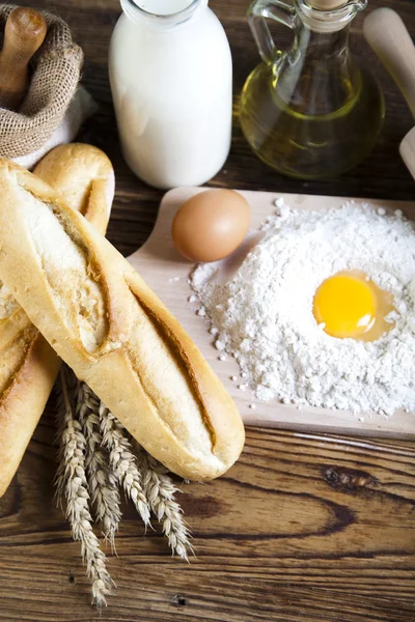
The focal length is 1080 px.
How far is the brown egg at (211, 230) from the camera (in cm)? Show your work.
Edge pixels: (172, 224), (250, 224)
Real size ≈ 5.0 cm
Size in the image = 250 - 172 = 78 px
Depth = focal length · real size / size in the image = 1080 · 5.0 / 78 = 69.2 cm
